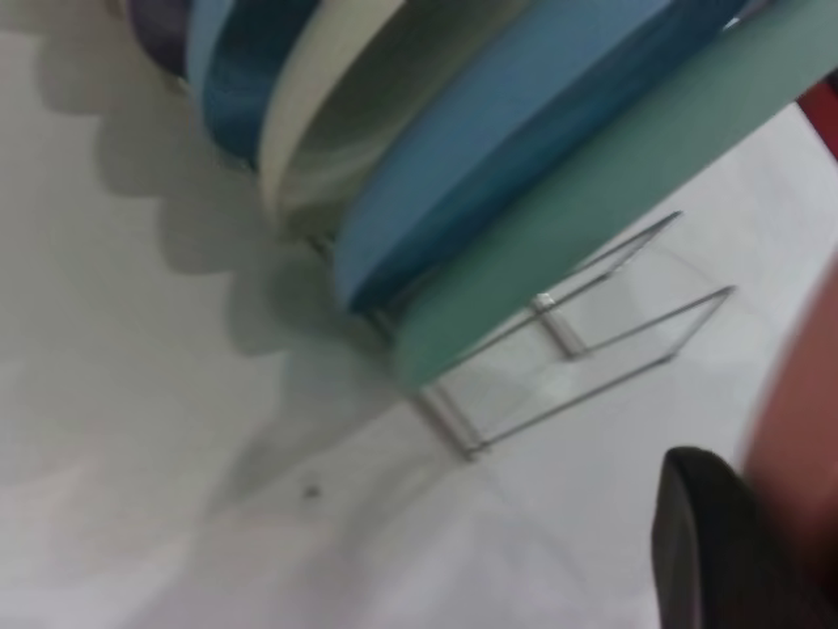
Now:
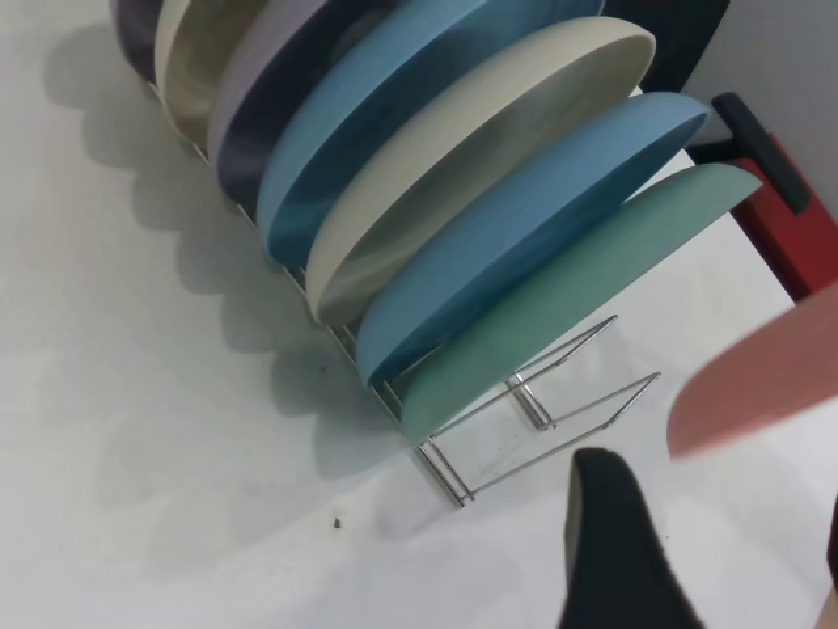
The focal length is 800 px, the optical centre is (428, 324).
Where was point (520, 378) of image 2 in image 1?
[551, 299]
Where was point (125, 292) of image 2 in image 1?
[33, 203]
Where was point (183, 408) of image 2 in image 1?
[113, 349]
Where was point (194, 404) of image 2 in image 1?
[127, 344]
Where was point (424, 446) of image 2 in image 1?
[426, 388]
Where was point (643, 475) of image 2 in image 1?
[701, 413]
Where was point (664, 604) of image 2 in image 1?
on the gripper
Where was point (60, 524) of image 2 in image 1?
out of view
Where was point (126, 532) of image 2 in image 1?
[36, 510]
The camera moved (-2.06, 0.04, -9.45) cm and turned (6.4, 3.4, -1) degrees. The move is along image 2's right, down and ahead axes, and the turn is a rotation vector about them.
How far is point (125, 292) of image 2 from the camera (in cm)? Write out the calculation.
In image 1: (33, 203)
Lens distortion: small
Corrected for the turn = (33, 203) rotated by (-6.4, -3.4, 1) degrees = (-22, 283)
Disparity in x = -22 - 125 = -147 px
Pixels from centre = -22 - 428 = -450 px
Depth = (focal length * move right - pixels from centre * move ahead) / disparity = (800 * (-2.06) - (-450) * (-9.45)) / (-147) = (-1648 - 4252.5) / (-147) = -5900.5 / (-147) = 40.1 cm
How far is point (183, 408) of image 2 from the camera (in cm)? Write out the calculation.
In image 1: (113, 349)
Lens distortion: small
Corrected for the turn = (113, 349) rotated by (-6.4, -3.4, 1) degrees = (52, 435)
Disparity in x = 52 - 183 = -131 px
Pixels from centre = 52 - 428 = -376 px
Depth = (focal length * move right - pixels from centre * move ahead) / disparity = (800 * (-2.06) - (-376) * (-9.45)) / (-131) = (-1648 - 3553.2) / (-131) = -5201.2 / (-131) = 39.7 cm
